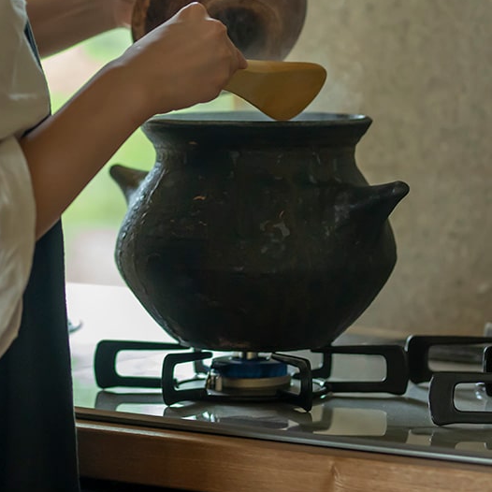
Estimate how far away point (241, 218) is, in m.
1.825
